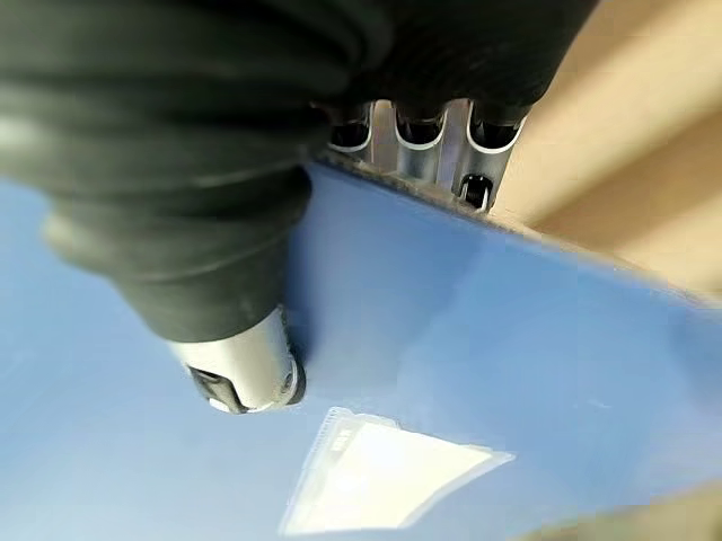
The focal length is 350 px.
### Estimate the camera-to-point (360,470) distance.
16.7cm

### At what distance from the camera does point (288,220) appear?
7.1cm

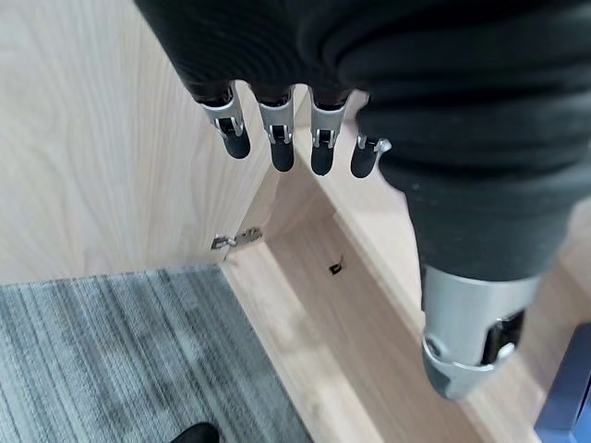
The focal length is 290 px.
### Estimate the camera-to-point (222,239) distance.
54.1cm

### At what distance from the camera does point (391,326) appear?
71.3cm

